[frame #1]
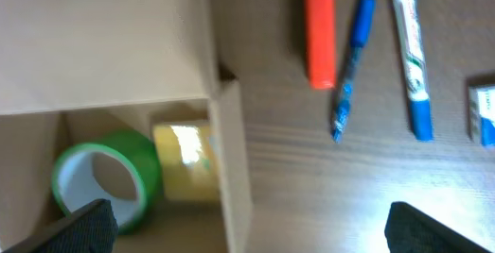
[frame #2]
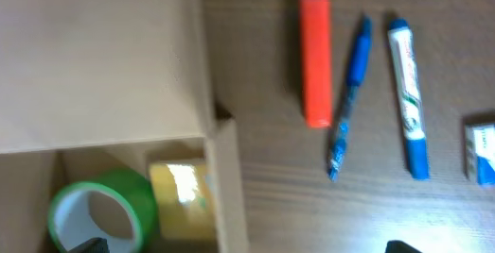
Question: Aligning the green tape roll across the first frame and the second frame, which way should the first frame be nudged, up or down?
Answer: Down.

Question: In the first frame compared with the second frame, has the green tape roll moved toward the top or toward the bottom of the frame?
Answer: Toward the top.

